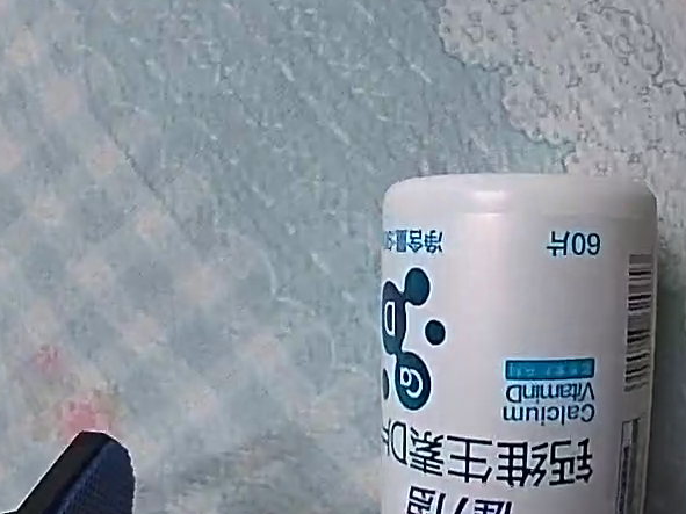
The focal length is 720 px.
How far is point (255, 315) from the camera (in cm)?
14.6
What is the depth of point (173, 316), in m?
0.146
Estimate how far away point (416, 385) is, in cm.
11.3
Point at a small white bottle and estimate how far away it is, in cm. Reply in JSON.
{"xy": [518, 286], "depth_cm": 10.5}
